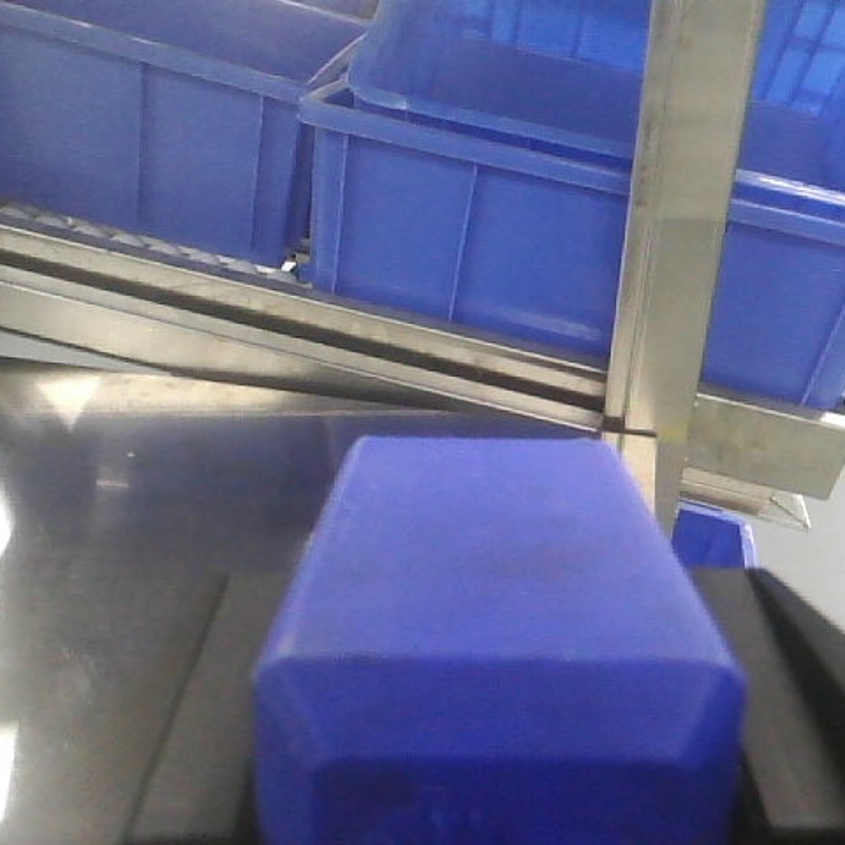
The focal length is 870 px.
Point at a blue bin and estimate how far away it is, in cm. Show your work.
Position in the image: (497, 664)
Edges: (268, 641), (722, 641)
Apparent size = 722 - 268 = 454 px
True size ≈ 3.9 cm
Depth = focal length * true size / apparent size = 870 * 3.9 / 454 = 7.5 cm
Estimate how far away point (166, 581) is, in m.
0.48
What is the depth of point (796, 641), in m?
0.10
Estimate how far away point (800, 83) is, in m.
0.89
